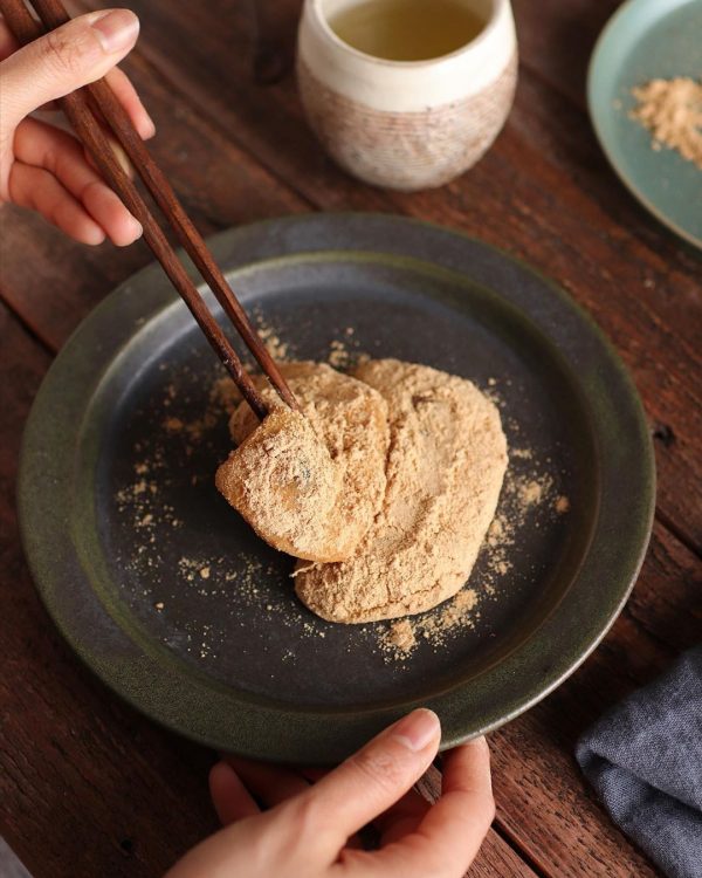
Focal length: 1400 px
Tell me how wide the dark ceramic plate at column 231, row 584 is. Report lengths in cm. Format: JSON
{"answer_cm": 21.5}
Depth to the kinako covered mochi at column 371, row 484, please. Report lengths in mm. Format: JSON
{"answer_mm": 459}
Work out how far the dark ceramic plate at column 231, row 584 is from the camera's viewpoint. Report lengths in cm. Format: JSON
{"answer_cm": 46.7}
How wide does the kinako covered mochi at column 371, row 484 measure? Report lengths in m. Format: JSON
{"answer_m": 0.093}
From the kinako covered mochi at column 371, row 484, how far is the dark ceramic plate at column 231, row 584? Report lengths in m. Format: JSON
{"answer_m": 0.058}
